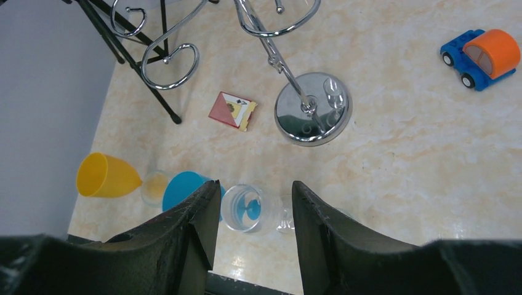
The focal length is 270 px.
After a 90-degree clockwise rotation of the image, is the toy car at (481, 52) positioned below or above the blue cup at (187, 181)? Below
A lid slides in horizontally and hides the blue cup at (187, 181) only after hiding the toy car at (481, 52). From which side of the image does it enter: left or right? Right
